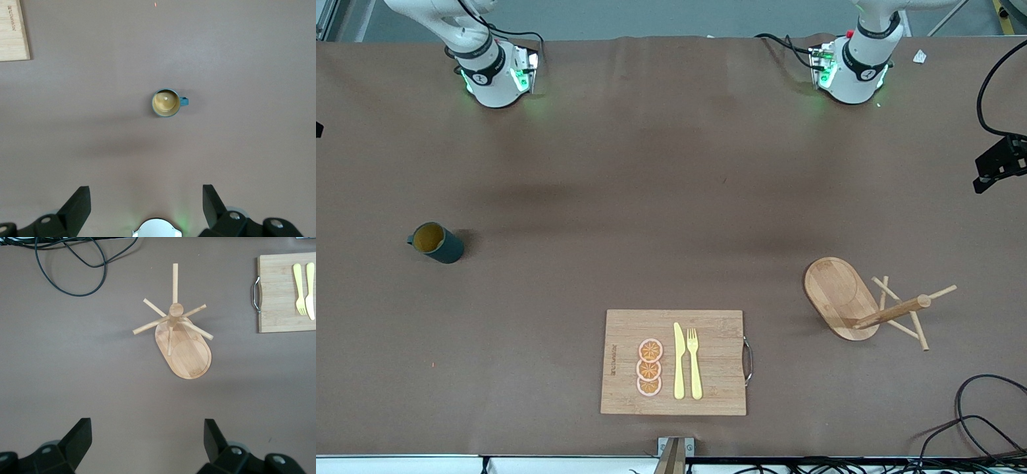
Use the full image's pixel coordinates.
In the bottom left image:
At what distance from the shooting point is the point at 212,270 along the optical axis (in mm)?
609

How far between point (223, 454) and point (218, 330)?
557 mm

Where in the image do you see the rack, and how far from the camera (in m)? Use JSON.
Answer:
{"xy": [180, 336], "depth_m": 0.610}

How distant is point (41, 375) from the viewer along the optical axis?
631 millimetres

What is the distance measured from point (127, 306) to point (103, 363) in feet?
0.662

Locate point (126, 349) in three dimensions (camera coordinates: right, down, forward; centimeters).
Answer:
(-10.9, -2.7, 62.5)

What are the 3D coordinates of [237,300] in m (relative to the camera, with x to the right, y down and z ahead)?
(0.250, -0.184, 0.613)

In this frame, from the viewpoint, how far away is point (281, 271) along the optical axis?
1.936 feet

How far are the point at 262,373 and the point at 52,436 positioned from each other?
733 mm

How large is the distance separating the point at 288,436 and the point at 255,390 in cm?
19.3

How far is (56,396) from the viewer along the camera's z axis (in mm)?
635

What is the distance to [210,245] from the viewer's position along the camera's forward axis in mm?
605

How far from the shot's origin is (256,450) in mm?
639

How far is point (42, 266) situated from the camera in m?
0.613

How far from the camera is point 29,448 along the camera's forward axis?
0.646 meters
